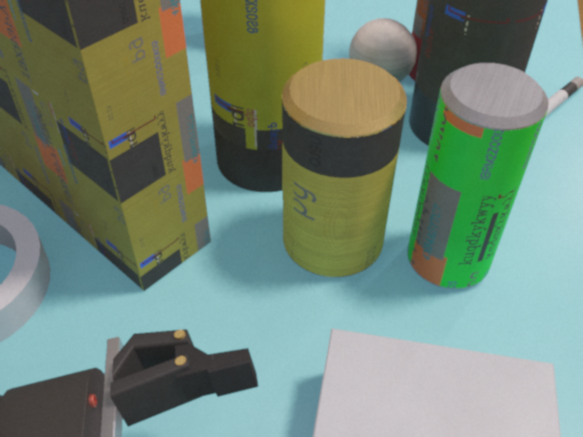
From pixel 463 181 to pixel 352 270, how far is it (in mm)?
98

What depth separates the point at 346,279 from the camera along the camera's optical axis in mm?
412

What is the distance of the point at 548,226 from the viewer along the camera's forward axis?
0.444 meters

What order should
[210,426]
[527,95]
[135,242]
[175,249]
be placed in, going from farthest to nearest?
[175,249]
[135,242]
[210,426]
[527,95]

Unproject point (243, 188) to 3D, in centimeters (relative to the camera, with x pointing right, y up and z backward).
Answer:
(-3.4, 2.1, -46.7)

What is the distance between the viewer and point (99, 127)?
310 millimetres

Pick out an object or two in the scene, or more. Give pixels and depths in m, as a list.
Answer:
- ball (385, 46): 0.509 m

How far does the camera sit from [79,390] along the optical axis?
0.258 meters

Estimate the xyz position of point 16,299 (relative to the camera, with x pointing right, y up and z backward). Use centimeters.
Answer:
(-15.7, -4.7, -37.3)

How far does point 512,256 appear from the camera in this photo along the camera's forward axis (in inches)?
16.75

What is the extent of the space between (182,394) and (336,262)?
14.8cm

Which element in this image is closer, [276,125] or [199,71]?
[276,125]

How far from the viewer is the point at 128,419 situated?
0.275 meters

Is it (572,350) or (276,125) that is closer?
(572,350)

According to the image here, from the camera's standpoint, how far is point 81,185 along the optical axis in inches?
14.80

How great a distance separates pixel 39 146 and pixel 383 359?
23.6 cm

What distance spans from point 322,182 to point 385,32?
0.212 metres

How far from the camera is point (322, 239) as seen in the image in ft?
1.259
